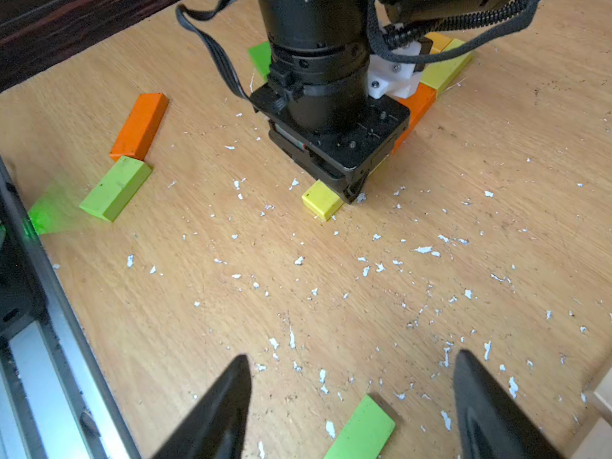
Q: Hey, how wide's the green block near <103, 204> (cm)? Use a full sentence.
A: The width across the green block near <103, 204> works out to 3.4 centimetres.
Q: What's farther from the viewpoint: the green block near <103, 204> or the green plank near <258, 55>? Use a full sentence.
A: Between the green block near <103, 204> and the green plank near <258, 55>, the greater distance from the camera belongs to the green plank.
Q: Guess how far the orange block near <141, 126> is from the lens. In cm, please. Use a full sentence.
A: The estimated depth of the orange block near <141, 126> from the camera is 35.3 centimetres.
